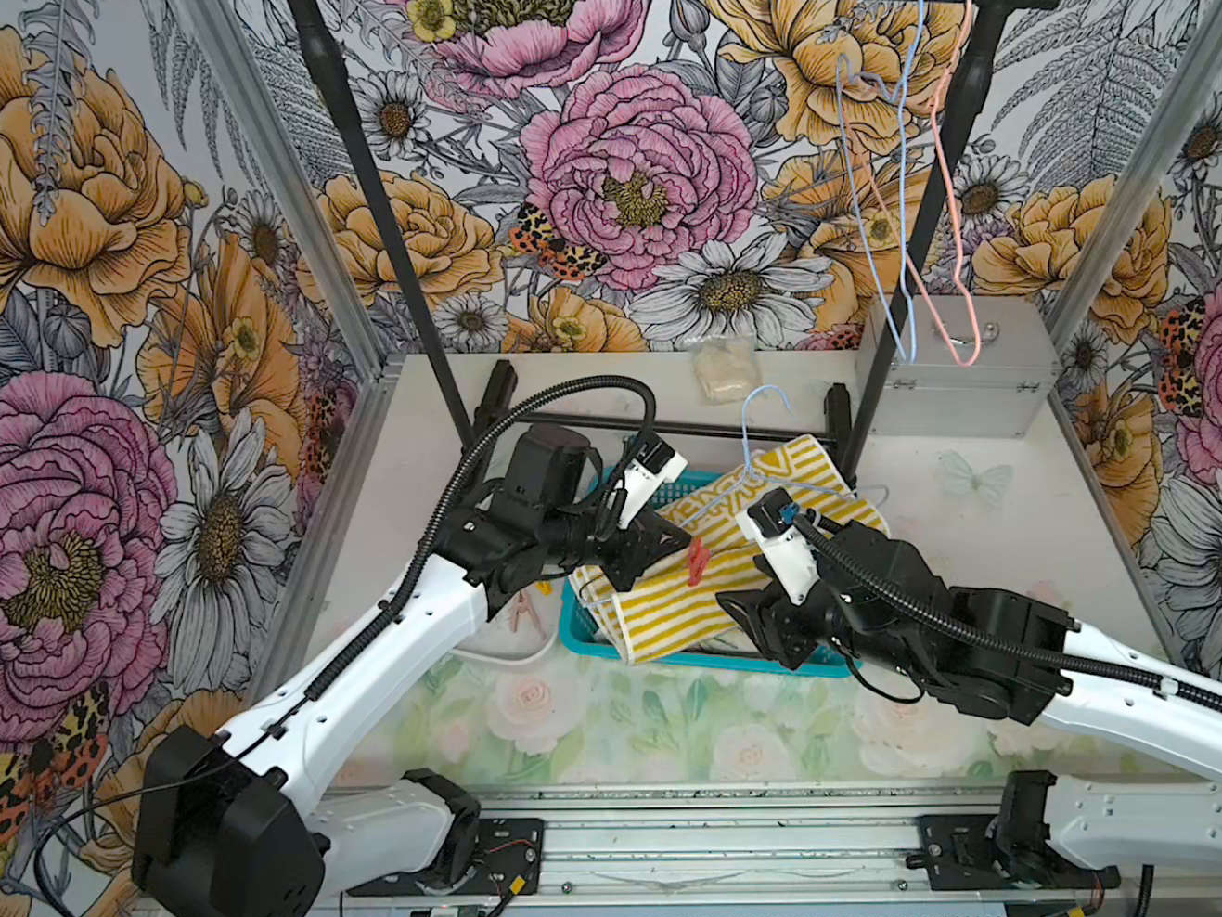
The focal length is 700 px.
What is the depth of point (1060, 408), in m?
1.232
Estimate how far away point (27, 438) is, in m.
0.610
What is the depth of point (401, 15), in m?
0.851
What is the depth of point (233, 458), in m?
0.890
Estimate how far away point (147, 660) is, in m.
0.740
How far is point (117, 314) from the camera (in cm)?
70.4
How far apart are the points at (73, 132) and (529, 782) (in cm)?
80.2
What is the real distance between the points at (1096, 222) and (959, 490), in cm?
46.1
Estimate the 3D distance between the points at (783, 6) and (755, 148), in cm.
18.2
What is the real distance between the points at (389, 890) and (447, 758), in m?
0.133
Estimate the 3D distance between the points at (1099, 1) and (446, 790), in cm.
113.6
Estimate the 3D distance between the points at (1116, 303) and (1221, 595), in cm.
44.9
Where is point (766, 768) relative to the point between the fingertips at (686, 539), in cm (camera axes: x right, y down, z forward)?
9.4, 27.5, 6.3
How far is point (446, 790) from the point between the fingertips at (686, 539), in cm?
33.3
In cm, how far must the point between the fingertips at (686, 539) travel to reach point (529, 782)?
34.3
